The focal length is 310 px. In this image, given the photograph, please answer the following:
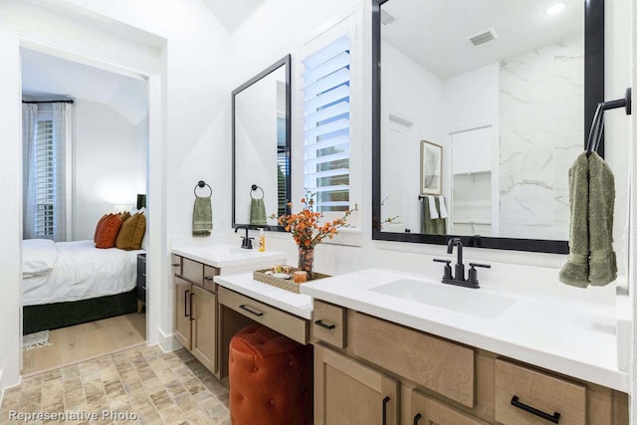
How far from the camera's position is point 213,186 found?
2826 mm

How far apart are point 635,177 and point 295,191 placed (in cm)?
185

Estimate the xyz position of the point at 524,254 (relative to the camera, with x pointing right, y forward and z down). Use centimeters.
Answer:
(77, 116, 16)

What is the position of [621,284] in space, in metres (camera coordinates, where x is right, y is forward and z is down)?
(0.77, 0.79, 0.18)

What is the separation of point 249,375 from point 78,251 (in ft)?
10.1

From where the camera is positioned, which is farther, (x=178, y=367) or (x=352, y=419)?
(x=178, y=367)

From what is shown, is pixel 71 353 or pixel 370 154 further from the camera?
pixel 71 353

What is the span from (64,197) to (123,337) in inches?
140

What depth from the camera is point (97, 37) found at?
2.39 metres

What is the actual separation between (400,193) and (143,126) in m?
5.21

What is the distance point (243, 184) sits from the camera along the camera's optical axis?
2.72 meters

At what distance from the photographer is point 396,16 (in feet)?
5.16

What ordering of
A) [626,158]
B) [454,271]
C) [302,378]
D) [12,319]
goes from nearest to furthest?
[626,158] → [454,271] → [302,378] → [12,319]

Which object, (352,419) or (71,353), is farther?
(71,353)

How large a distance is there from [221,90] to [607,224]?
9.47ft

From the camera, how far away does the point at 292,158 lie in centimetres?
219

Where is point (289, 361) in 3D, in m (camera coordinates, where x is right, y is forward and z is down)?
(-0.14, 1.53, 0.73)

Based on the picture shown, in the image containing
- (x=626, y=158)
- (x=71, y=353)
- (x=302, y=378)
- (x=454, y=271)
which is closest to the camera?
(x=626, y=158)

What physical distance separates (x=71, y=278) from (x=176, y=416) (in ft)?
6.74

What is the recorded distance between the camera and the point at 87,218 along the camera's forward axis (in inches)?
208

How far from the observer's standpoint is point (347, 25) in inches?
70.1

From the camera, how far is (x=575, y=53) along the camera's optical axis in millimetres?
1066

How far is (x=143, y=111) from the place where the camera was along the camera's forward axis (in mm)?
5051
